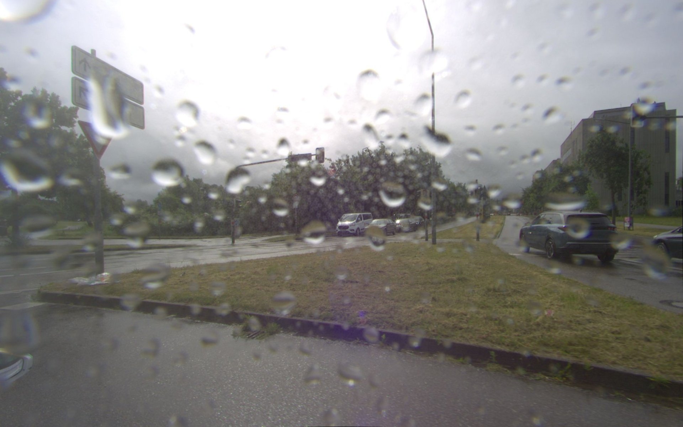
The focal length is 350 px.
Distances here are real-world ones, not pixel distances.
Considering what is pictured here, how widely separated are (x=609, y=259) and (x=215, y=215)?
30.1 m

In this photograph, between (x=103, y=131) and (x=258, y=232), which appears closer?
(x=103, y=131)

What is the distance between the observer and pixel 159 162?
28.2 feet

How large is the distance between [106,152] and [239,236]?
73.7ft

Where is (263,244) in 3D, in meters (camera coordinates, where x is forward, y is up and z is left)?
(22.88, -1.56, 5.12)

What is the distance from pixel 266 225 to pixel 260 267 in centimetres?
2737

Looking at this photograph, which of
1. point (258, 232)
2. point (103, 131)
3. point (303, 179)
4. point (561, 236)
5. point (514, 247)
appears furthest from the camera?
point (303, 179)

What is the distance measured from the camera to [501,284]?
6.52m

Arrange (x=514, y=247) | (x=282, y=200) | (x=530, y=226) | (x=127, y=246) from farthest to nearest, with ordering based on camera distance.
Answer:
(x=282, y=200) > (x=127, y=246) > (x=514, y=247) > (x=530, y=226)

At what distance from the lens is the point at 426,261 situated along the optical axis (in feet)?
31.6

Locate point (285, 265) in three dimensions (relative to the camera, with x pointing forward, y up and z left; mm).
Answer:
(9840, -1231, 1601)

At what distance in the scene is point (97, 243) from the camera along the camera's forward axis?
78.1 ft

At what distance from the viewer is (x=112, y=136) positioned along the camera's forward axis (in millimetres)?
8021

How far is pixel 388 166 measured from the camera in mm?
44984

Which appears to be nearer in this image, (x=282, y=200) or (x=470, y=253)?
(x=470, y=253)

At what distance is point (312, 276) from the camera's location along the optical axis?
799 centimetres

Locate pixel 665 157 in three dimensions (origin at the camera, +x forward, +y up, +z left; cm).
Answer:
(7985, 1377, -7392)

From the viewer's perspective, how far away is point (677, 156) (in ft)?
259

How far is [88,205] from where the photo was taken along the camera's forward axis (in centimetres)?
4603

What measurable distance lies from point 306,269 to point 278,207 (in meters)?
31.1

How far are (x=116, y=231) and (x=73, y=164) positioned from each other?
16.0 metres

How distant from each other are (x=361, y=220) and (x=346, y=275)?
24.0 meters
